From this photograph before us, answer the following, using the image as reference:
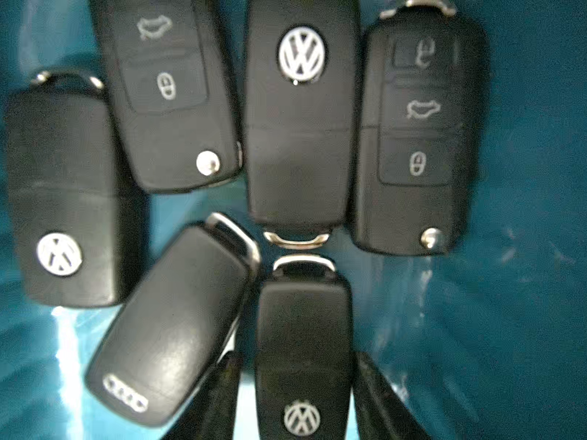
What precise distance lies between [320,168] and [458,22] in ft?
0.159

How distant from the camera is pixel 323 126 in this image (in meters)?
0.065

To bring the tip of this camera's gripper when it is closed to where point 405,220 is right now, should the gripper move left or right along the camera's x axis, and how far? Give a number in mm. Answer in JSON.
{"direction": "right", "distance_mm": 27}

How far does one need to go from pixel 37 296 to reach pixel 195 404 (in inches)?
2.22

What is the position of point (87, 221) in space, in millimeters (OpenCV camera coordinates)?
(-58, 0, 73)

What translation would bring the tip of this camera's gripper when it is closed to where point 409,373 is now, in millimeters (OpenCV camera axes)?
(41, 6, 1)

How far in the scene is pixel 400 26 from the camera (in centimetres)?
6.1

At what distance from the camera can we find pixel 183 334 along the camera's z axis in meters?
0.073

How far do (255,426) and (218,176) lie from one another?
9.5 cm

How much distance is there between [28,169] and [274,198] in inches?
2.64

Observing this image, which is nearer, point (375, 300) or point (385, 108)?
point (385, 108)

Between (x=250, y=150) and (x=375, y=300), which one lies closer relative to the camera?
(x=250, y=150)

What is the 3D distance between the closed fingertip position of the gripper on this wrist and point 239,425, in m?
0.039

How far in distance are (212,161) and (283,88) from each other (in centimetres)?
2.6

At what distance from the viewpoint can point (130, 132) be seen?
68 mm

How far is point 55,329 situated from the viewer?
0.303ft

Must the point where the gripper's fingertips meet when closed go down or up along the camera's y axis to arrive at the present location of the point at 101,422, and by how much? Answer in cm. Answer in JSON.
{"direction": "down", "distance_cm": 2.5}

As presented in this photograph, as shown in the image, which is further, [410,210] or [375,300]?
[375,300]

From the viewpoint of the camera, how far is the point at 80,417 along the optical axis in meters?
0.102

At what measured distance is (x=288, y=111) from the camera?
0.212ft

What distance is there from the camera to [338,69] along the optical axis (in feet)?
0.205

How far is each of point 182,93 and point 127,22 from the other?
1.9 cm

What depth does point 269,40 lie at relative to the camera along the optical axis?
62mm

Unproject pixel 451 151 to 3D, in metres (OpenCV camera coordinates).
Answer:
(0.042, -0.017, 0.064)

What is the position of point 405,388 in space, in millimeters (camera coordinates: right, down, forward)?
(45, 63, 96)
